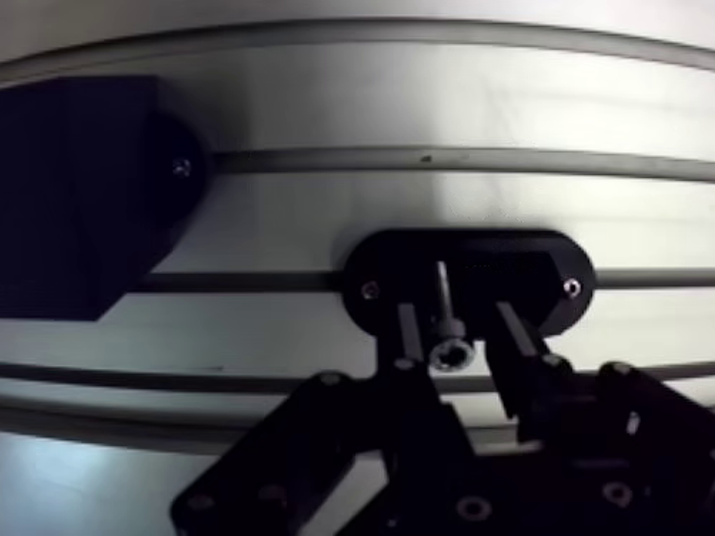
Measured in 3D, the distance from the slotted aluminium counter at (470, 101) to the black block at (33, 193) is 16 cm.
Looking through the camera, the black block at (33, 193) is about 14 cm away.
The distance from the camera to the oval black holder at (528, 264) is 21 cm.
In camera coordinates, the slotted aluminium counter at (470, 101) has a depth of 20 cm.
As far as I can tell, the worktop at (543, 113) is 20 cm from the camera.
